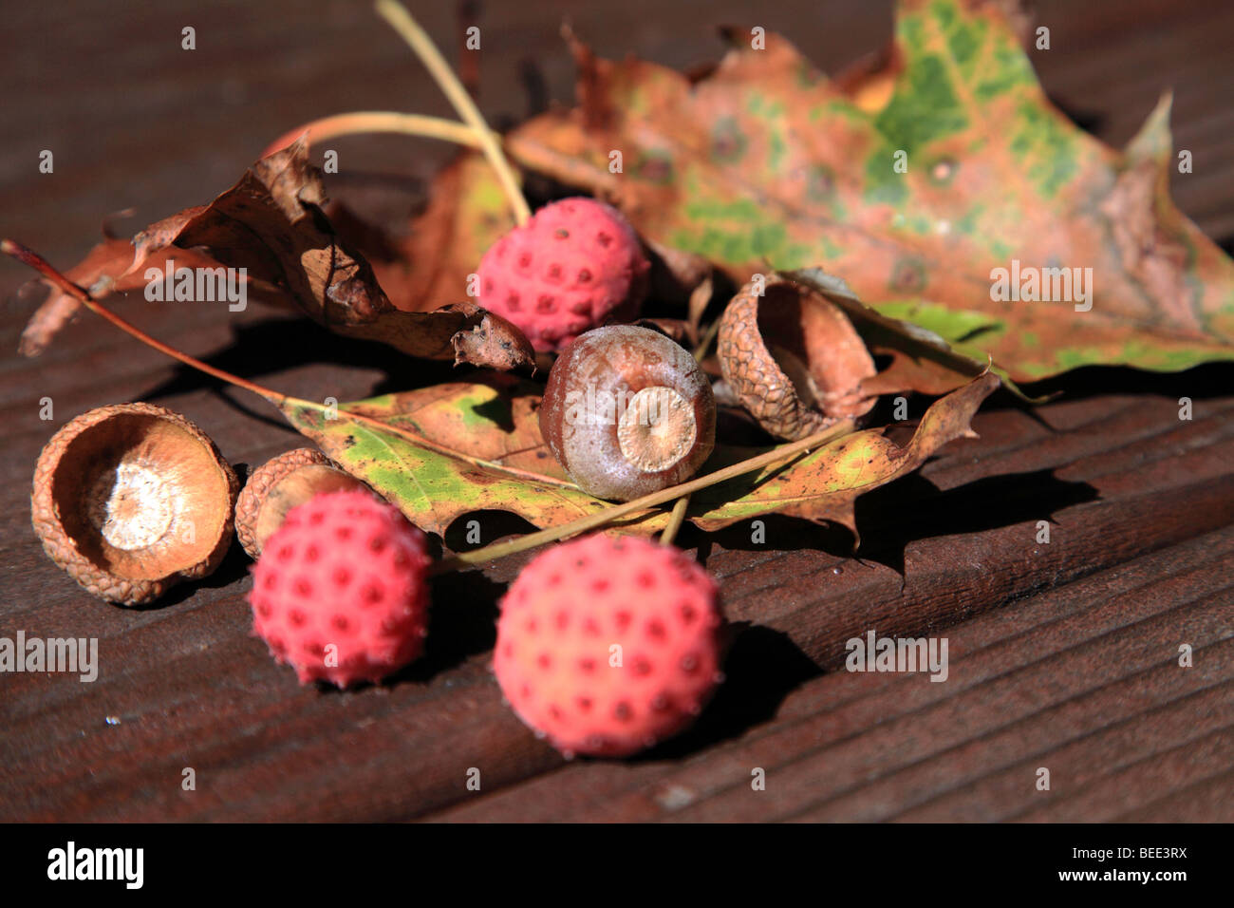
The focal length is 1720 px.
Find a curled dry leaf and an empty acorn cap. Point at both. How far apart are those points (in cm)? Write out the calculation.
Curled dry leaf: pixel (539, 488), depth ≈ 18.2 cm
Empty acorn cap: pixel (132, 501), depth ≈ 18.4 cm
Offset across the image ≈ 4.4 cm
Depth offset = 18.4 - 18.2 = 0.2 cm
Total distance = sqrt(offset across the image^2 + depth offset^2) = sqrt(4.4^2 + 0.2^2) = 4.4 cm
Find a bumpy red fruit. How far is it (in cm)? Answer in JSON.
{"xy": [608, 644], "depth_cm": 15.3}
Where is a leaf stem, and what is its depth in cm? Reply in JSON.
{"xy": [641, 504], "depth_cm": 17.3}
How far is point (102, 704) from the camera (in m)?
0.163
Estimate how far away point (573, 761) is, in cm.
15.7
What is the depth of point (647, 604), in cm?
15.3
